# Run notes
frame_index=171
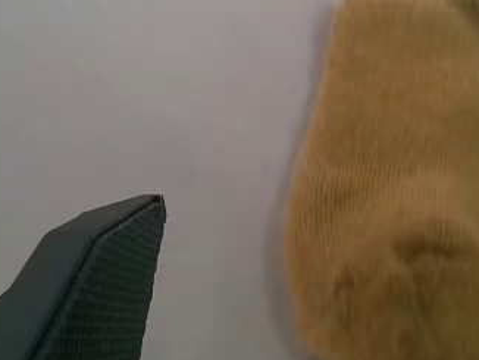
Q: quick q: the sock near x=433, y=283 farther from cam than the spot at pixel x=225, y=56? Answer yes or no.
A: No.
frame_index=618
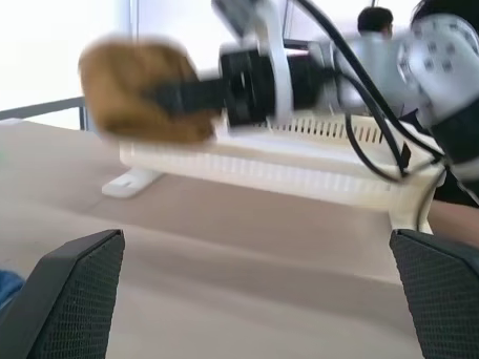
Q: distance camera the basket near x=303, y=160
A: 14.8 inches.
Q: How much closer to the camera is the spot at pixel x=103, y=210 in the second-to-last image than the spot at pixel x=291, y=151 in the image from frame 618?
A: 11.2 inches.
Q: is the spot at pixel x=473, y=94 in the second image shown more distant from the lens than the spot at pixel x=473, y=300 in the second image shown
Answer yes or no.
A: Yes.
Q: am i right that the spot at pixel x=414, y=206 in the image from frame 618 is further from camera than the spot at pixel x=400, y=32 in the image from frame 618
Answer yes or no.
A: Yes.
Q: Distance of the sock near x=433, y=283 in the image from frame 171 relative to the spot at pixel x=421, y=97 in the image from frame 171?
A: 2.8 inches.
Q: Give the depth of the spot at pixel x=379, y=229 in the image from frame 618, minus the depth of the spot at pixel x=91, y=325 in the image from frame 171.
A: 16.1 inches.
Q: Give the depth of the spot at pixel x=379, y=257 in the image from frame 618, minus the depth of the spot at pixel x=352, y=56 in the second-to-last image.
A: 9.5 inches.
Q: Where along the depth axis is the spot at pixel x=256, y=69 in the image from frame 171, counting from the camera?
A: 7.0 inches.
